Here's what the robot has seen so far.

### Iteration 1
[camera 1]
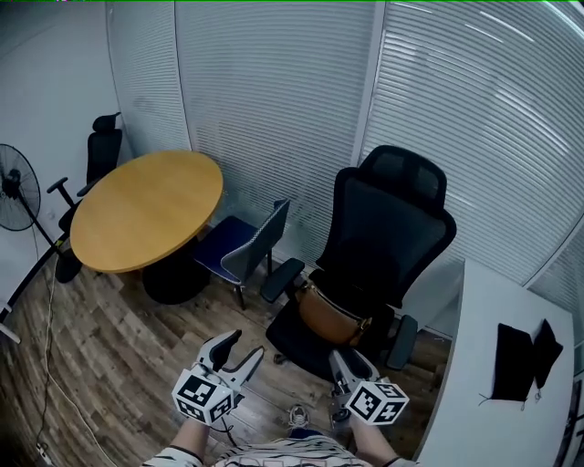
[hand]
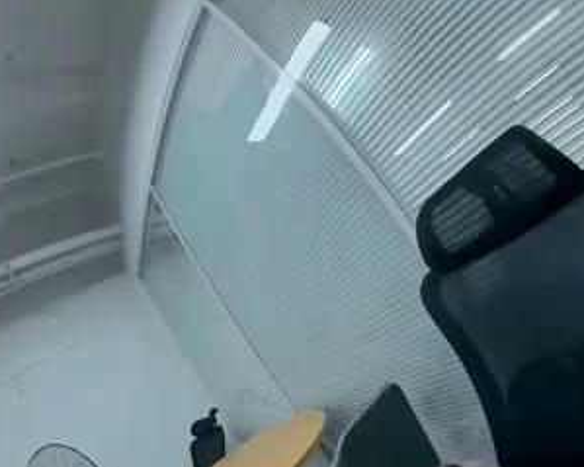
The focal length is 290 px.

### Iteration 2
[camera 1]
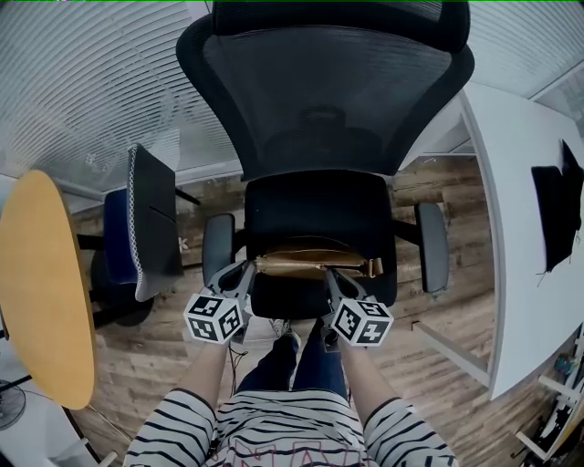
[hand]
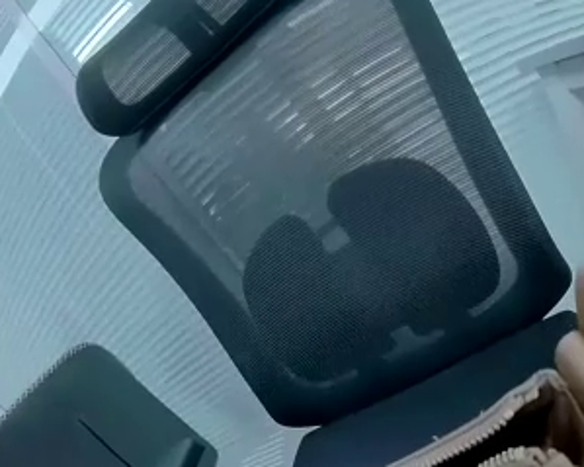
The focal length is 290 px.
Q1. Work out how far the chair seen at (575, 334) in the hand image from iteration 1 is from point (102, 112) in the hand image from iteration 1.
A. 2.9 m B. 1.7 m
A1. A

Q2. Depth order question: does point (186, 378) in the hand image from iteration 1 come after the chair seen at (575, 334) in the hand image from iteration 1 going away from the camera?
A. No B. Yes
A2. B

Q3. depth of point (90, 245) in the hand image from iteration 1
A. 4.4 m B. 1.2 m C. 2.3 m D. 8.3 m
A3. C

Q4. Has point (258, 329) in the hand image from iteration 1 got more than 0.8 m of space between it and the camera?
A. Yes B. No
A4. A

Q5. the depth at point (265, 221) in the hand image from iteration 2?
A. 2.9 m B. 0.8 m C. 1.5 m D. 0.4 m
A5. D

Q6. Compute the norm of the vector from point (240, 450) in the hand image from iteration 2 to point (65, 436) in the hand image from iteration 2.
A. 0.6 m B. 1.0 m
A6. A

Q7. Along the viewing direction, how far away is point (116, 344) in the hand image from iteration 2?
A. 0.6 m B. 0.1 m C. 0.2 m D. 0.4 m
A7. A

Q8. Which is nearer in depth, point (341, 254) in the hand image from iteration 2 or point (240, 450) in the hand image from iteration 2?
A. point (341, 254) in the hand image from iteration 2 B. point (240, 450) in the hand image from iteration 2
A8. A

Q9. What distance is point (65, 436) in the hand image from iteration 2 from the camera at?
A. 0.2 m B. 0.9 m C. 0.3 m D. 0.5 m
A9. C

